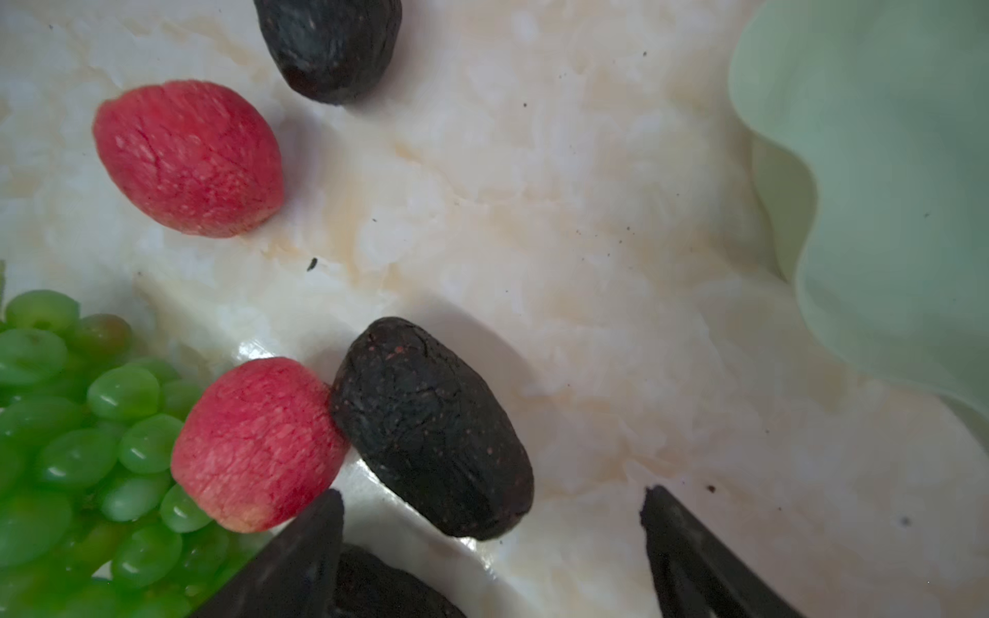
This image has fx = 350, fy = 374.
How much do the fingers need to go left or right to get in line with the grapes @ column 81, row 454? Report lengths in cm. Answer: Around 13.1 cm left.
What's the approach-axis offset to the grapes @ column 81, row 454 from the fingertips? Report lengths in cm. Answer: It's 1.9 cm.
